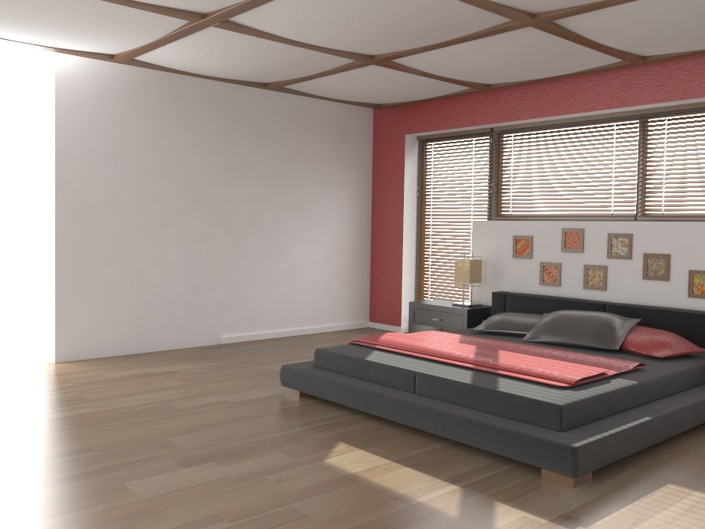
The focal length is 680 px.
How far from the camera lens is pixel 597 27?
4.14 metres

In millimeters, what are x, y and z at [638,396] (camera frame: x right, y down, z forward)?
(1532, 708, 3644)

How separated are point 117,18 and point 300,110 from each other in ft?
9.50

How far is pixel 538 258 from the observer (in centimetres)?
587

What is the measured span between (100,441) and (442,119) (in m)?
4.59

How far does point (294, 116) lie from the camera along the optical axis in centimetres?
681

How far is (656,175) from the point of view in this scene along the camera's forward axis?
5359mm

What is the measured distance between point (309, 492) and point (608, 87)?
13.7ft

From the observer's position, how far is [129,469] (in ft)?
10.1

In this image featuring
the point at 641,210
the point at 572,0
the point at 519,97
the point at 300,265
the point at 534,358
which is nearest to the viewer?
the point at 572,0

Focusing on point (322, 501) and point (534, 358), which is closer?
point (322, 501)

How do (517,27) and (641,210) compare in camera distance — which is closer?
(517,27)

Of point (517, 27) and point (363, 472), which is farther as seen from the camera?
point (517, 27)

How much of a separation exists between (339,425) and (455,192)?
371 centimetres

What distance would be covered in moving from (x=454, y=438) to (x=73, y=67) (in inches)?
163

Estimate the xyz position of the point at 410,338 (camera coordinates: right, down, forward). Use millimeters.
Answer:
(397, 508, 4675)

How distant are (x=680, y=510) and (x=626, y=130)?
3668 mm

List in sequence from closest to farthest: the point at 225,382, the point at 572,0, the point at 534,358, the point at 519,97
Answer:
1. the point at 572,0
2. the point at 534,358
3. the point at 225,382
4. the point at 519,97

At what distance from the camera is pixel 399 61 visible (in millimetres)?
5160

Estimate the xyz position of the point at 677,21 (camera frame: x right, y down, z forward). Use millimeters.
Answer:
(1866, -1391, 3883)

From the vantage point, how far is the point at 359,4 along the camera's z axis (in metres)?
3.72

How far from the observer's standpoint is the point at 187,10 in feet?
13.2

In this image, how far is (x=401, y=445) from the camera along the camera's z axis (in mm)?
3511
